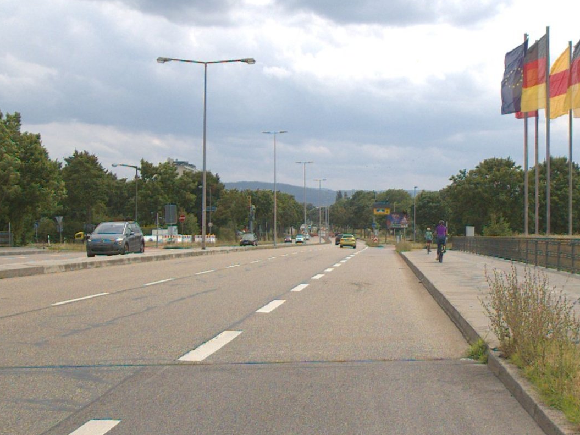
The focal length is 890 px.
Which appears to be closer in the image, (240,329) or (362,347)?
(362,347)

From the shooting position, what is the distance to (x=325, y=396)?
7.98m

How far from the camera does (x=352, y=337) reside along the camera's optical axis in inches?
487

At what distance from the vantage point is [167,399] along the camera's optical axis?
7668 millimetres

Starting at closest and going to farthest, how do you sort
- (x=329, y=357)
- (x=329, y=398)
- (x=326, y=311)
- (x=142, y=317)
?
(x=329, y=398), (x=329, y=357), (x=142, y=317), (x=326, y=311)

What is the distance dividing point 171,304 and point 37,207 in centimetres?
5100

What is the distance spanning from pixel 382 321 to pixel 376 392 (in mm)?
6486

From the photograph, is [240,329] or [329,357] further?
[240,329]

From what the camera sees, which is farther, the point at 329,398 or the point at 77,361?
the point at 77,361

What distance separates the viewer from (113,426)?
673 centimetres

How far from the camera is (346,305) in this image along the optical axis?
58.3 ft

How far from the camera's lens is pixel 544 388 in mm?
7770

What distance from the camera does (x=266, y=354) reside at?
10436 millimetres

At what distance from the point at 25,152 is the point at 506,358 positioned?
190 feet

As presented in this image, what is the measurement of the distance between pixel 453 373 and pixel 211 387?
9.11ft

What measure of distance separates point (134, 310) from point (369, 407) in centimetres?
842

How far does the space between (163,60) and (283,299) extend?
112ft

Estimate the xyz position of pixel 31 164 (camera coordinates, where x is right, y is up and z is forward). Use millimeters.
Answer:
(-18387, 3574, 63305)

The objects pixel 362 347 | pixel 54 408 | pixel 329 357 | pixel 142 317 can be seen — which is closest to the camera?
pixel 54 408

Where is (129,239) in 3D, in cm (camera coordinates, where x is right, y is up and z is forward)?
(-757, -99, 4199)

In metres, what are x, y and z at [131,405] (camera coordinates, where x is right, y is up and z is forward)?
(-1.33, -1.51, 7.49)

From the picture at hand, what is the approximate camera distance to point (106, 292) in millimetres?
19150

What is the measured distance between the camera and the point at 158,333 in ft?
40.1
